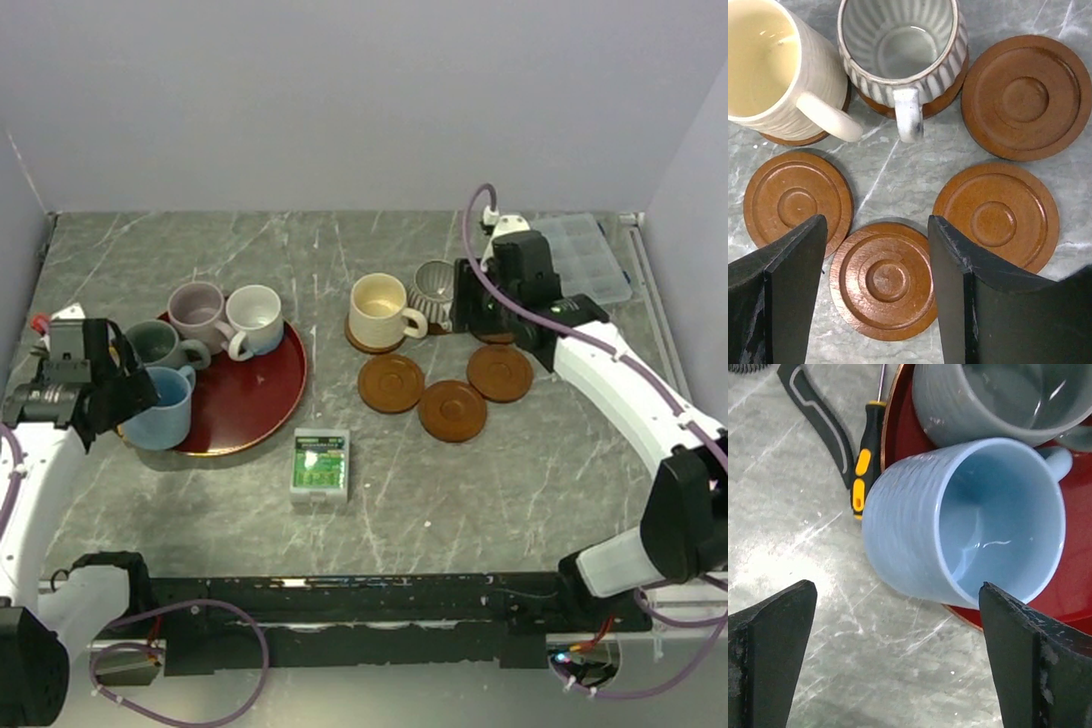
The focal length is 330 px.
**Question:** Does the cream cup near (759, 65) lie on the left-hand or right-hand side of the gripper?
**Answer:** left

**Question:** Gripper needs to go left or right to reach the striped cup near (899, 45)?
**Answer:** right

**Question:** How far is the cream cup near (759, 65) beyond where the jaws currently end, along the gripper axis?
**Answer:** 0.197 meters

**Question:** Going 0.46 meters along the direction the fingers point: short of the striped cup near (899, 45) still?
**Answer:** nope

